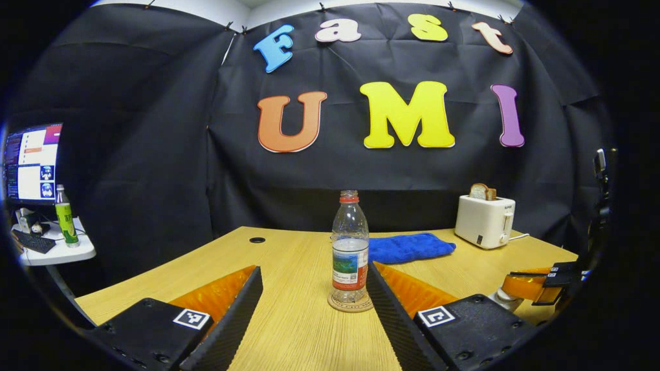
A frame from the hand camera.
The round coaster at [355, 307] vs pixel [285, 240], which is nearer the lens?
round coaster at [355, 307]

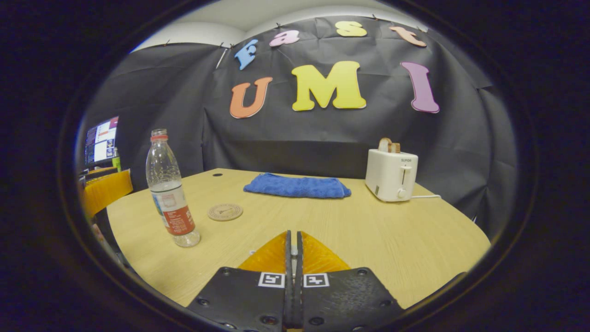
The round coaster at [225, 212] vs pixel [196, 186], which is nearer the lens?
round coaster at [225, 212]

